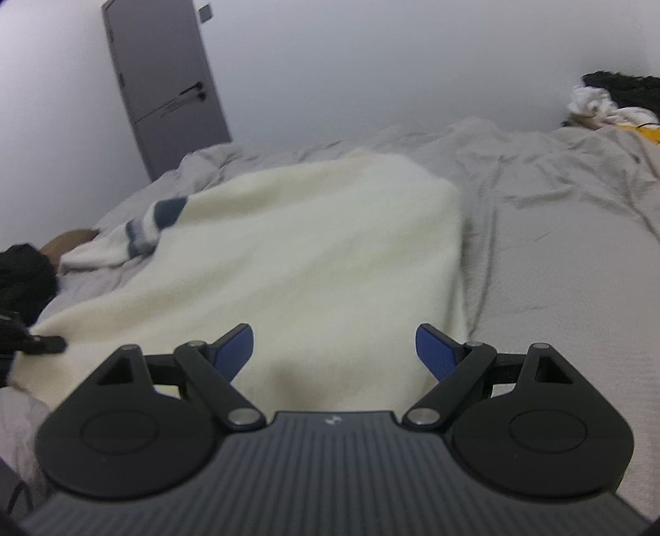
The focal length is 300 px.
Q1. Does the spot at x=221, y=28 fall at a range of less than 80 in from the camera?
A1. yes

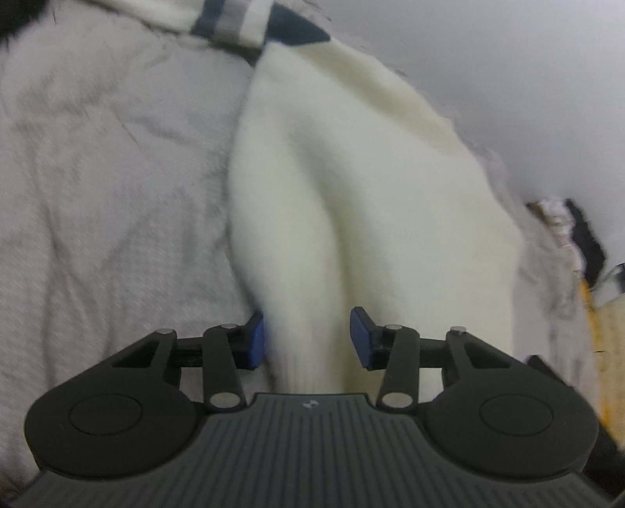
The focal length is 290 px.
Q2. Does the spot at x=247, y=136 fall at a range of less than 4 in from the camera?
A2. no

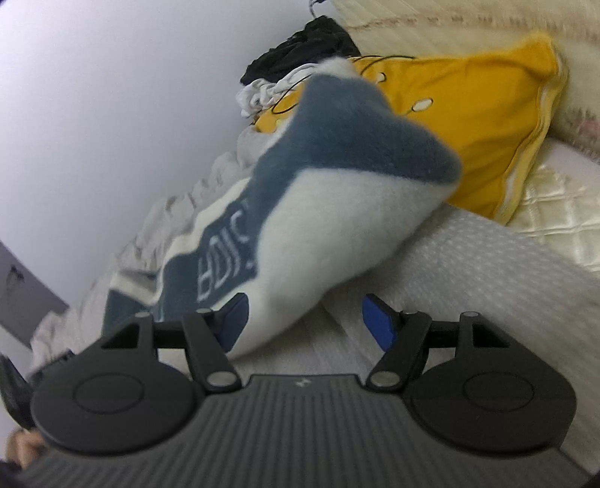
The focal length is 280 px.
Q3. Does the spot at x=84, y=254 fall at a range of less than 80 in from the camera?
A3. yes

